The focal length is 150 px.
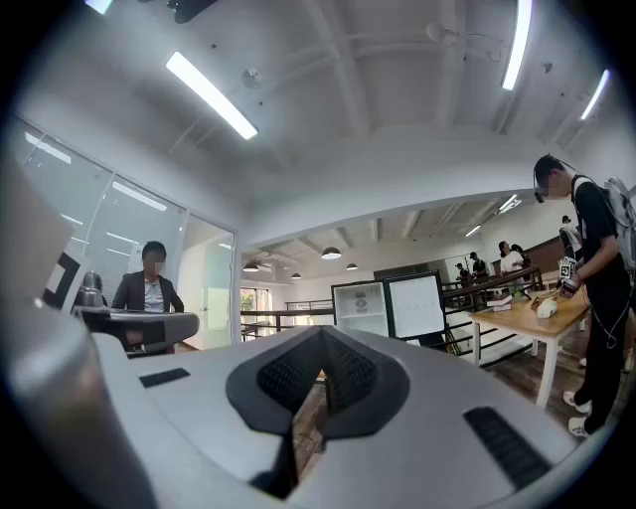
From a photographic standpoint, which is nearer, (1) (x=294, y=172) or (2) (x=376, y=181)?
(2) (x=376, y=181)

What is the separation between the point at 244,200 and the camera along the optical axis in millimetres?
2679

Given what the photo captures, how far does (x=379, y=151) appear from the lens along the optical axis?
2021mm

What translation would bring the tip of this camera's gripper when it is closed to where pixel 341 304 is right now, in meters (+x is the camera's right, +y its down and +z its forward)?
(0.174, 0.382, 1.143)

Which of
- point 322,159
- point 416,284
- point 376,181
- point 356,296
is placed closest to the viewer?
point 416,284

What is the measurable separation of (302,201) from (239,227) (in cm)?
122.2

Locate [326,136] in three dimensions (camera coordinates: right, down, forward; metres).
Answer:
(0.078, -2.015, 2.217)

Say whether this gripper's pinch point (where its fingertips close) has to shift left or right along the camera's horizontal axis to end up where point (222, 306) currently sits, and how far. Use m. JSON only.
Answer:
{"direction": "left", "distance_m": 1.618}

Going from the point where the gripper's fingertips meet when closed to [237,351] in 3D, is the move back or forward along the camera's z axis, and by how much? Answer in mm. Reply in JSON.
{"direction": "back", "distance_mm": 45}

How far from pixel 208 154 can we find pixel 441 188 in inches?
140.94

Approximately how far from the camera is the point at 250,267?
4.45 meters

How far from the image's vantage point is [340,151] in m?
2.27

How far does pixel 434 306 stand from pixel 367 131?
2688 millimetres

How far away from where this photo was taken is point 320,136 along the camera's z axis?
2.20 m

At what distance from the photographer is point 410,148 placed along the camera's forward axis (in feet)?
6.05

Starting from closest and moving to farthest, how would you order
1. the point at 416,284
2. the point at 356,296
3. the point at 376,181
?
the point at 416,284, the point at 356,296, the point at 376,181

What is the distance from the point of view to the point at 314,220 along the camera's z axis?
7.031 ft

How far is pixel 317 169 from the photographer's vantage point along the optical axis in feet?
7.73

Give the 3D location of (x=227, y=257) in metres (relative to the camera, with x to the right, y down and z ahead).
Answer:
(-1.620, 0.069, 2.338)

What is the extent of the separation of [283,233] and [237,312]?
1461 millimetres

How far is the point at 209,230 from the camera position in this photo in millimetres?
2051

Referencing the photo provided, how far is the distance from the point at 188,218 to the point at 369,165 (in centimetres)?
269.9

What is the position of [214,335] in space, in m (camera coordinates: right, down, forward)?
(-1.824, 1.383, 2.061)

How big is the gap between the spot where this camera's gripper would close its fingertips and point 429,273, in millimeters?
1093

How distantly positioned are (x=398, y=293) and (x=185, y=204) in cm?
261.7

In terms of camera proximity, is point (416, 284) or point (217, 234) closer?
point (416, 284)
